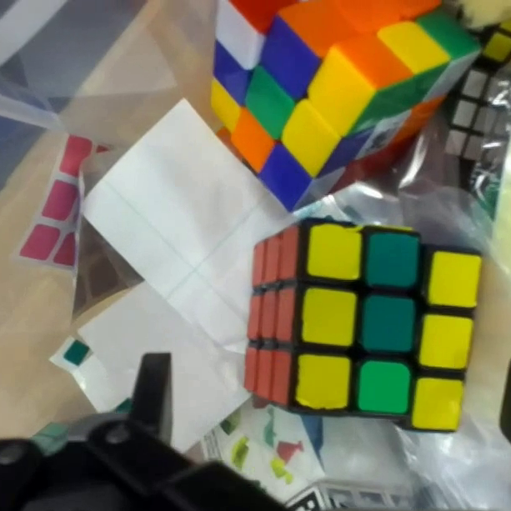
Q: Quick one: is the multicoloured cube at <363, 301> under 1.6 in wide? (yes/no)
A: no
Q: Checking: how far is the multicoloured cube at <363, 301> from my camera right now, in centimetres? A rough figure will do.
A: Maybe 17 cm.
